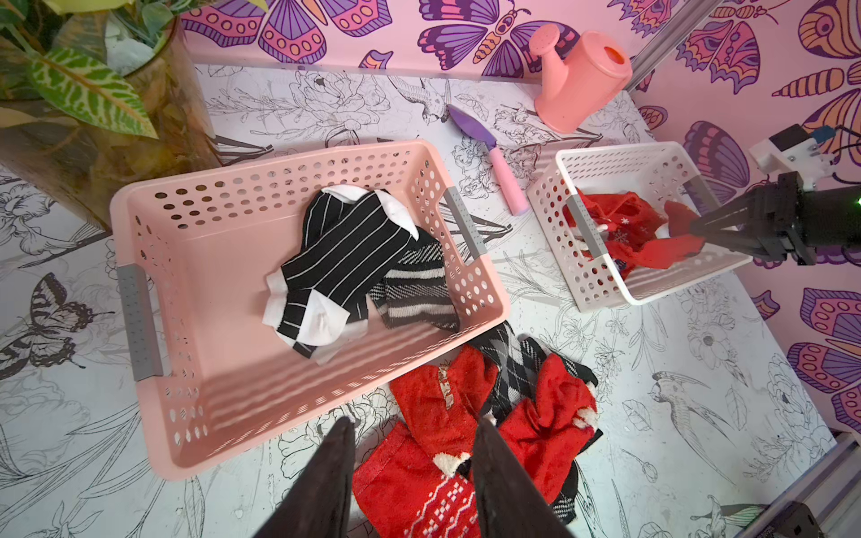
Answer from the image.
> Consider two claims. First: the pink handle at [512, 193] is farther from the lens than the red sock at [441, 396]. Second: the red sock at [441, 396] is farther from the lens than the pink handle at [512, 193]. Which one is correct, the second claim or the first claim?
the first claim
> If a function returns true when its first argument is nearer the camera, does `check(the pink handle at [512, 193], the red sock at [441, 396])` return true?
no
